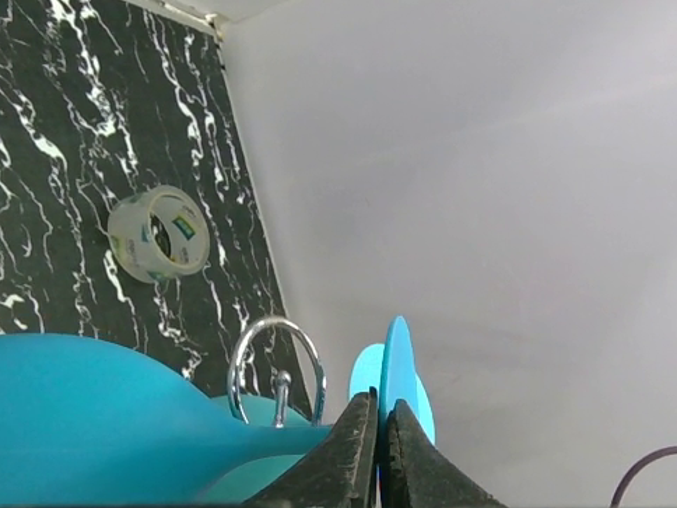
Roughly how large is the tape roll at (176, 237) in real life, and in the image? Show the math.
Real span ≈ 10.5 cm
Edges: (112, 251), (205, 220)
Span in pixels = sqrt((205 - 112)^2 + (251 - 220)^2) = 98 px
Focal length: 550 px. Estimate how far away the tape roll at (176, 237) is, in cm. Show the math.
Distance = focal length * real span / span in pixels = 550 * 10.5 / 98 = 58.9 cm
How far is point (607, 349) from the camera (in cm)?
70.7
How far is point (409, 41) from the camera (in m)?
0.726
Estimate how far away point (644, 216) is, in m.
0.658
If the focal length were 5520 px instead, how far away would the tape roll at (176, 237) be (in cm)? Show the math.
Distance = focal length * real span / span in pixels = 5520 * 10.5 / 98 = 591.4 cm
